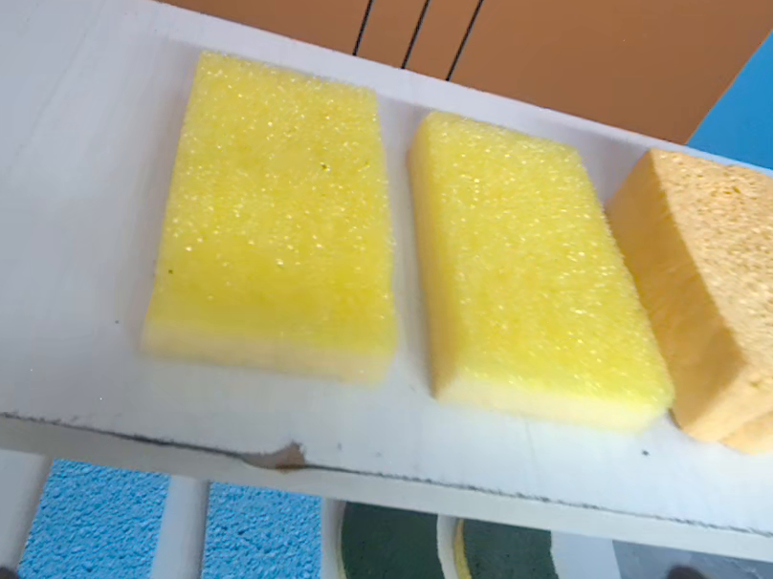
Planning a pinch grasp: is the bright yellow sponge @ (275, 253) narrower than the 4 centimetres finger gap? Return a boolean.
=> False
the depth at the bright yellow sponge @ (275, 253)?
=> Roughly 18.3 centimetres.
